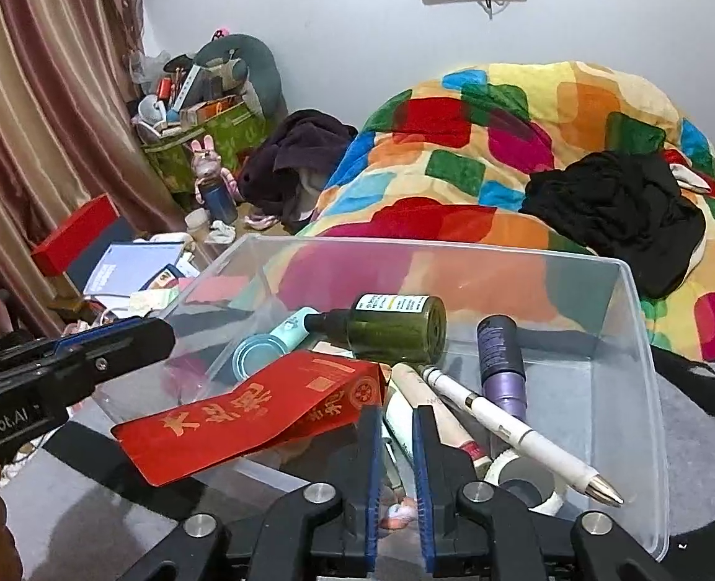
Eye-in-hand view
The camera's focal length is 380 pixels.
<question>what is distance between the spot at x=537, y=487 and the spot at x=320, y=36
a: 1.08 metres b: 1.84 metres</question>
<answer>b: 1.84 metres</answer>
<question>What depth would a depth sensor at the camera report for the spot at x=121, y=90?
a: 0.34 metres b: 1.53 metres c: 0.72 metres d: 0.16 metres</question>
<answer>b: 1.53 metres</answer>
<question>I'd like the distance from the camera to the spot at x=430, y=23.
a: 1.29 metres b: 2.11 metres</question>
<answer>a: 1.29 metres</answer>
